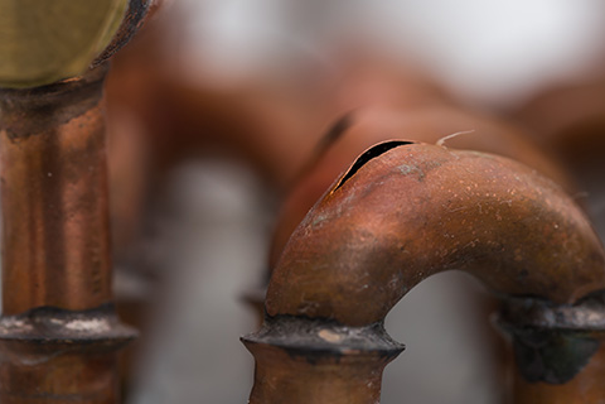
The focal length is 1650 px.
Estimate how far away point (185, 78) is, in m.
0.235
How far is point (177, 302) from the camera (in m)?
0.229
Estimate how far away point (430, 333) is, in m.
0.222
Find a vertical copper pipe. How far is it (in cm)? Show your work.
Pixel: (54, 195)
Edge pixels: (52, 86), (54, 306)
Size in pixels = √((54 - 52)² + (306 - 86)²) = 220 px
True size ≈ 2.1 cm
Depth = focal length × true size / size in pixels = 1650 × 2.1 / 220 = 15.8 cm
